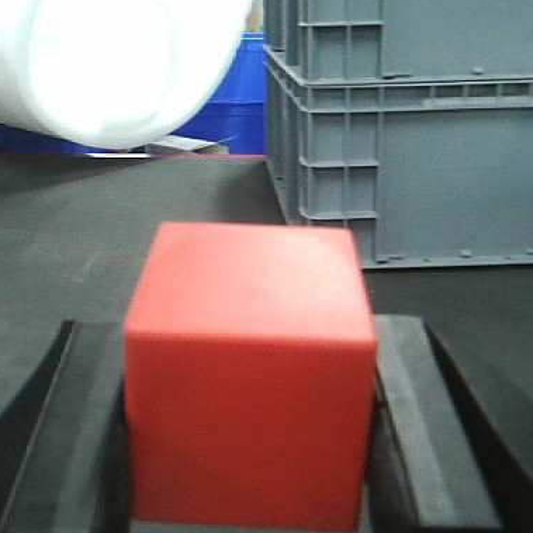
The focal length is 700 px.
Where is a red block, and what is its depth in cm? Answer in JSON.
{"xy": [251, 339], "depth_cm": 8.8}
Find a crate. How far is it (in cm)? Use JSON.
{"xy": [508, 170], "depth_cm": 84.3}
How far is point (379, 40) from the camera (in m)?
0.799
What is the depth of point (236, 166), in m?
1.372
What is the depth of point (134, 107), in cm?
136.5
